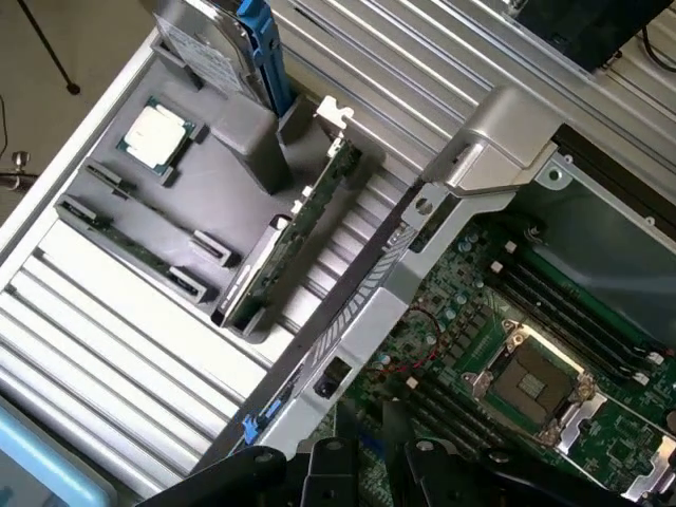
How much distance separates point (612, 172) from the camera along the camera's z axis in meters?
0.202

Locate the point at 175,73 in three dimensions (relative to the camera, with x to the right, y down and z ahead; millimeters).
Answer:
(-141, -161, 360)

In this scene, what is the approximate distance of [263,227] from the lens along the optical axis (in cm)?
36.3

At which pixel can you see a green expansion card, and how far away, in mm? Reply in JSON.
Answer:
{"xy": [295, 238], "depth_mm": 308}

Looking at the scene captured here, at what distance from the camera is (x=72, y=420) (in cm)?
35.9

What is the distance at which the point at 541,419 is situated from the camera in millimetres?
342

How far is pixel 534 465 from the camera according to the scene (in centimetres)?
9.6

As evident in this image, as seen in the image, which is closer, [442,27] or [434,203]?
[434,203]

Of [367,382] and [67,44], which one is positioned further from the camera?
[67,44]

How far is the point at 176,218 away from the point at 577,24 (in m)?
0.371

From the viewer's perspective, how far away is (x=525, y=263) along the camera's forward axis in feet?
1.141

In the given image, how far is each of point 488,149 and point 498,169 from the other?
0.011 metres

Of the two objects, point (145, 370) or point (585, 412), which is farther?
point (145, 370)

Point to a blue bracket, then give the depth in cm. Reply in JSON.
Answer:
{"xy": [271, 66], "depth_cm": 26.8}

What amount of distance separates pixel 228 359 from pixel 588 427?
31.1 centimetres

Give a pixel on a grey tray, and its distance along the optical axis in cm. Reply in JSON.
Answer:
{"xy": [227, 128], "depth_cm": 22.8}

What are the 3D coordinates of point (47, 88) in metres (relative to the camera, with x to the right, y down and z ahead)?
(-0.865, -0.508, 1.226)

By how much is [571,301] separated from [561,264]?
0.033 meters

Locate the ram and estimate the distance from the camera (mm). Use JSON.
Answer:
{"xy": [136, 247], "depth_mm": 351}

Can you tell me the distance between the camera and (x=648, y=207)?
20.2 cm

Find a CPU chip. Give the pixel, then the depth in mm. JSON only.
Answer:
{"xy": [160, 138], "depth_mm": 352}

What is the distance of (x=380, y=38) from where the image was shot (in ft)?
1.248
